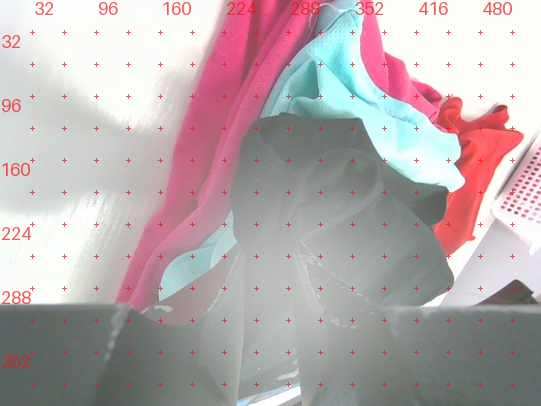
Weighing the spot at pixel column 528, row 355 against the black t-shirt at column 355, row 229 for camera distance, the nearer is the spot at pixel column 528, row 355.
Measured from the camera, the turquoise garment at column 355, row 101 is 15 cm away.
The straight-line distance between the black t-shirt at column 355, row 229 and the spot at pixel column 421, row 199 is 10 cm.
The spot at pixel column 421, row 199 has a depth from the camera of 24 cm.
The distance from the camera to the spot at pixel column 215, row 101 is 14 cm.
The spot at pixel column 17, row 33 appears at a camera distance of 10 cm.
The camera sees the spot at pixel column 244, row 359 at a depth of 14 cm.
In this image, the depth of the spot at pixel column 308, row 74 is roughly 14 cm.
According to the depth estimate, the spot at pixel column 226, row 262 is 11 cm from the camera.
